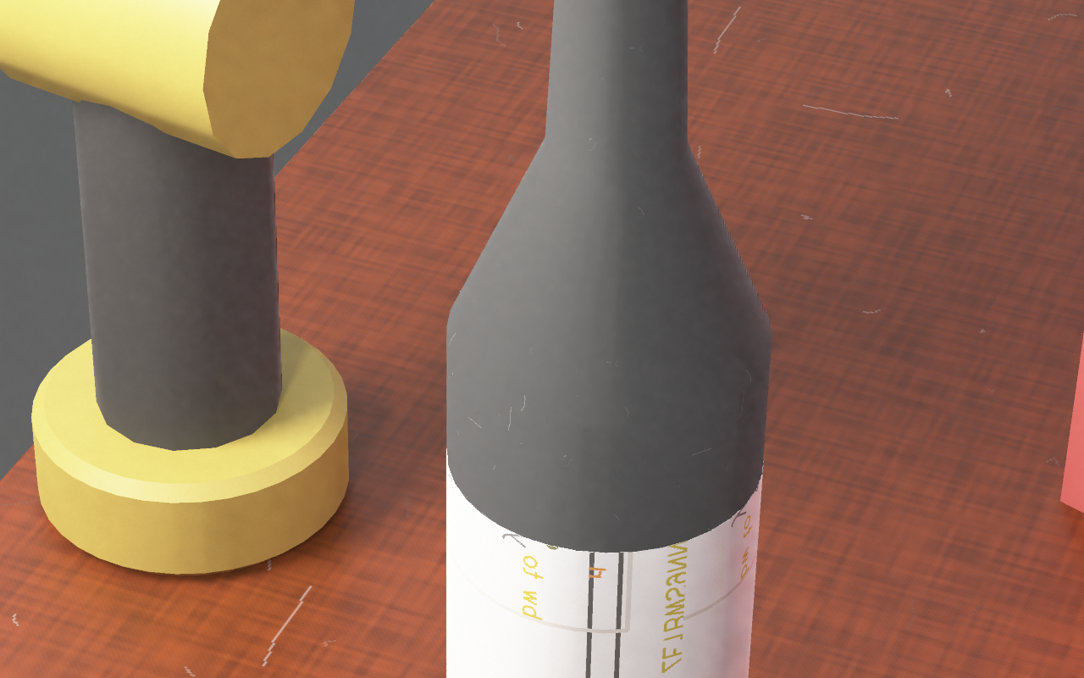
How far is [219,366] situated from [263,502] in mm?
43

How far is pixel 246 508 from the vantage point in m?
0.949

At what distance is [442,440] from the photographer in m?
1.020

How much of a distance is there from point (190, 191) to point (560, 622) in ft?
0.699

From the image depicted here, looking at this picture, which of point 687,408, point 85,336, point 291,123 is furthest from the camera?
point 85,336

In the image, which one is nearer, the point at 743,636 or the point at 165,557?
the point at 743,636

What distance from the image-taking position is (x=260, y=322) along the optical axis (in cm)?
94.6

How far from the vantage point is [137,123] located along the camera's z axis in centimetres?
89.1

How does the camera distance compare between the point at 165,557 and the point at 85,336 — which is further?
the point at 85,336

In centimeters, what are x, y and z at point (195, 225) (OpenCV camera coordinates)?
(-9.9, -3.2, 91.1)

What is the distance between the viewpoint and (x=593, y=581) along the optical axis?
29.26 inches

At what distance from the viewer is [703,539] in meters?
0.745

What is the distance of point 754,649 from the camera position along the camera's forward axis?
940mm

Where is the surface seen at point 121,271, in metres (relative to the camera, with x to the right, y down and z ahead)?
(-0.121, -0.019, 0.923)

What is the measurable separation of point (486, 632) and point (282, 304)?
33.1 cm

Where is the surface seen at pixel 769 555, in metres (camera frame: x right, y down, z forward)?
(0.069, 0.066, 0.975)

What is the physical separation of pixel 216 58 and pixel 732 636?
0.703 ft

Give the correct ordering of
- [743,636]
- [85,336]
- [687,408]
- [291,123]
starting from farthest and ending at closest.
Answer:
[85,336]
[291,123]
[743,636]
[687,408]

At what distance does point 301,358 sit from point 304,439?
42 millimetres

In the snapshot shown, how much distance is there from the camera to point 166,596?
3.133 feet

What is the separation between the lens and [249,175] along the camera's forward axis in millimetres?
914

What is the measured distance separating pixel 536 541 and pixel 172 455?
239 millimetres
